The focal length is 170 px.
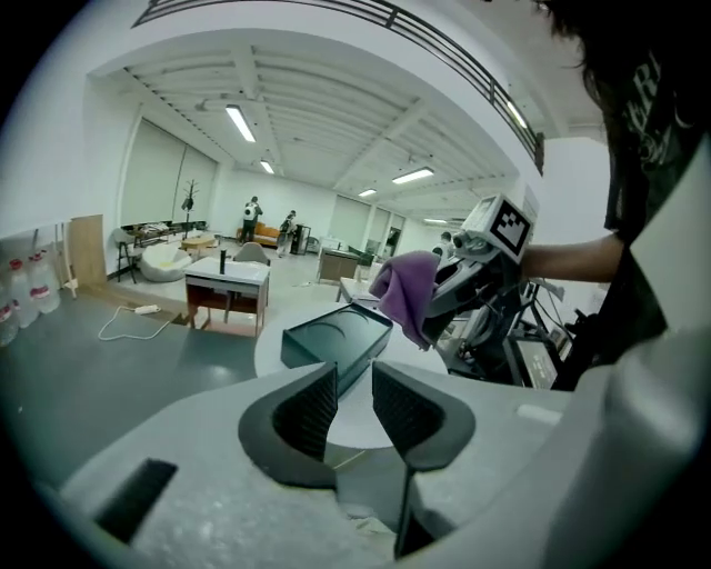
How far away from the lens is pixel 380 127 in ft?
6.433

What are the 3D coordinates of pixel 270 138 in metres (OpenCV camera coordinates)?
(-1.773, -2.978, 2.656)

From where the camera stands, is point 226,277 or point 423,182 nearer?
point 226,277

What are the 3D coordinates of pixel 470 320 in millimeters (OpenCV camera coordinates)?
(1570, 551, 1993)

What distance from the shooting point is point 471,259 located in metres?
0.199

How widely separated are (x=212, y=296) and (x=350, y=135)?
3.127 meters

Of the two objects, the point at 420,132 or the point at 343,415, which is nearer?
the point at 343,415

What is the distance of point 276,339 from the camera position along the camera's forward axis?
0.365m

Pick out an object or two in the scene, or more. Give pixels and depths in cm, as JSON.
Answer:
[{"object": "cloth", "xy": [406, 290], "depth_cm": 20.2}, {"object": "box", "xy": [333, 347], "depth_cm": 30.3}]

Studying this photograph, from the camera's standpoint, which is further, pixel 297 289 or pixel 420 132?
pixel 297 289

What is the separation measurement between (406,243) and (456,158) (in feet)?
9.676

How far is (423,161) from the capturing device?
8.606 ft

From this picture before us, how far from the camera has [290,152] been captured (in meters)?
3.400

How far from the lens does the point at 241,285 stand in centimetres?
104.4

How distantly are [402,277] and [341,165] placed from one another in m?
4.605

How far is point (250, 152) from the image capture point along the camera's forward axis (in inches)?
137.84

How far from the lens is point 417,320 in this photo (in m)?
0.196

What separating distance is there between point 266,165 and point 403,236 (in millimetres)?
4421
